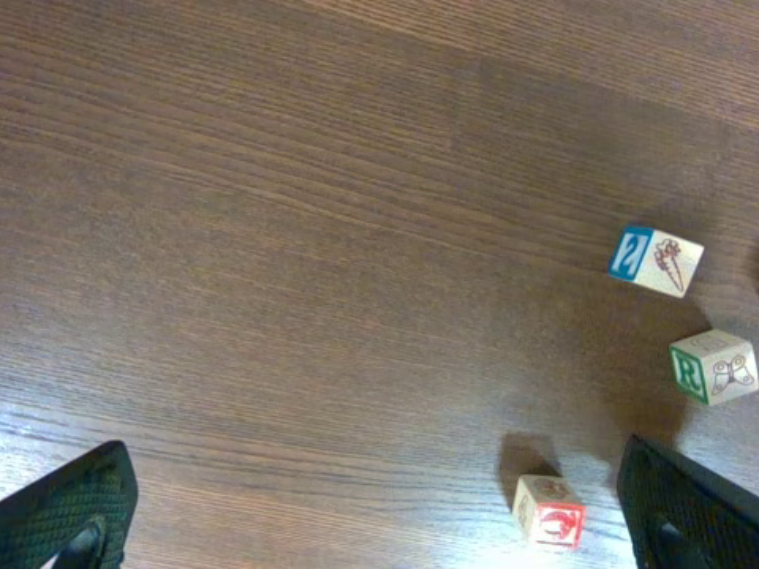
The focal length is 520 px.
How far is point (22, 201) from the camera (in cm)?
27.3
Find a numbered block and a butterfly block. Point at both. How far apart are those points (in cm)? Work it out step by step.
Numbered block: at (655, 261), depth: about 27.1 cm
Butterfly block: at (712, 356), depth: about 28.2 cm
Offset in the image plane: about 6.5 cm
Depth offset = 28.2 - 27.1 = 1.1 cm
Straight-line distance = sqrt(offset in the image plane^2 + depth offset^2) = sqrt(6.5^2 + 1.1^2) = 6.6 cm
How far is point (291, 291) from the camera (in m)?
0.291
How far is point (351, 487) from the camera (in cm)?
31.4
